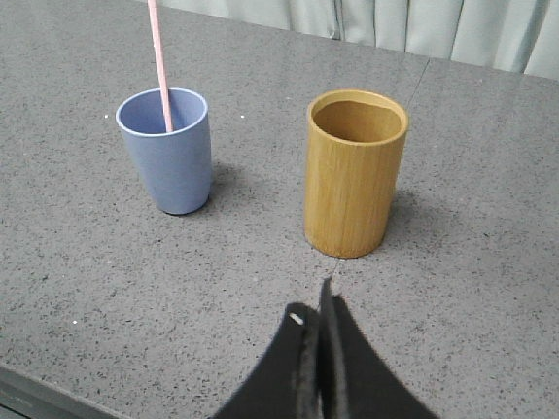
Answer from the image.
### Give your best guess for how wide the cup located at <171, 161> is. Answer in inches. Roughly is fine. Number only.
3

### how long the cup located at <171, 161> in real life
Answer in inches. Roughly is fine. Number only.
5

